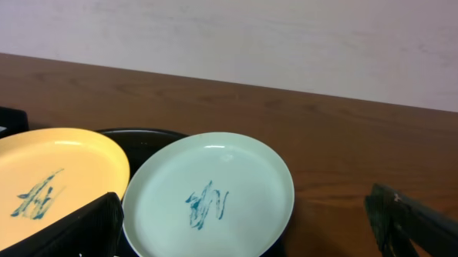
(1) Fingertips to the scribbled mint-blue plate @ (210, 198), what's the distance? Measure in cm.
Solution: About 19.3 cm
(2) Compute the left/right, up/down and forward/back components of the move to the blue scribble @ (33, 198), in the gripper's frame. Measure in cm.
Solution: 21.6 cm to the left; 11.5 cm down; 12.9 cm forward
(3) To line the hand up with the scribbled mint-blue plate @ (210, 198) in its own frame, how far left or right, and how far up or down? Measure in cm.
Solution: 3.1 cm to the left; 12.5 cm down
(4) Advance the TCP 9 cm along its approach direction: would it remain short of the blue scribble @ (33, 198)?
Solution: Yes
